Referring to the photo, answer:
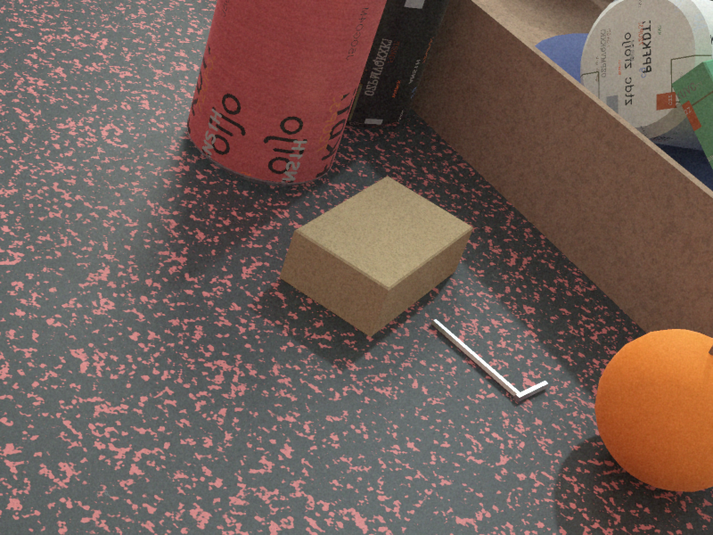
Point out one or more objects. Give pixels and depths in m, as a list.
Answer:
- hex key (486, 366): 0.513 m

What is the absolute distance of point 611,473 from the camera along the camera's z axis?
486mm

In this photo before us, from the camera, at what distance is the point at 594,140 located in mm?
587

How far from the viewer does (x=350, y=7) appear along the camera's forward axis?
1.746 feet

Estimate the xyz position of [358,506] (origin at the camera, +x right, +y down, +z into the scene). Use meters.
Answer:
(0.001, 0.084, 0.431)

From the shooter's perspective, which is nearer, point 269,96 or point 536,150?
point 269,96

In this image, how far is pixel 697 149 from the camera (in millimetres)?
720

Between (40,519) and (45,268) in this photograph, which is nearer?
(40,519)

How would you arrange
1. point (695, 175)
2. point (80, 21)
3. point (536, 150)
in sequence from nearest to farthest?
point (536, 150) → point (80, 21) → point (695, 175)

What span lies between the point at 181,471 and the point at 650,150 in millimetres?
269

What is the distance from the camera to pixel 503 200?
0.639m

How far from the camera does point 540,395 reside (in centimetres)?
51.3

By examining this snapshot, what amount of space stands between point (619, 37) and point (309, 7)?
0.224 meters

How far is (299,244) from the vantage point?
1.680 feet

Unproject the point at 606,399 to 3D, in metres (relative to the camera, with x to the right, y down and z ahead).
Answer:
(0.096, 0.050, 0.473)

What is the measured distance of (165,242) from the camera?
52.2cm

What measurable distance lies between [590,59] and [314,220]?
248mm

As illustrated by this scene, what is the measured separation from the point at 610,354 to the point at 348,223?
5.25 inches
